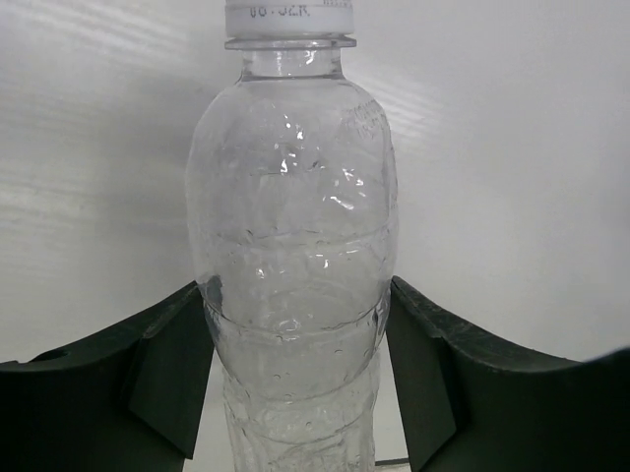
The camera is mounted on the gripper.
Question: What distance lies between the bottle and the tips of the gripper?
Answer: 5.3 cm

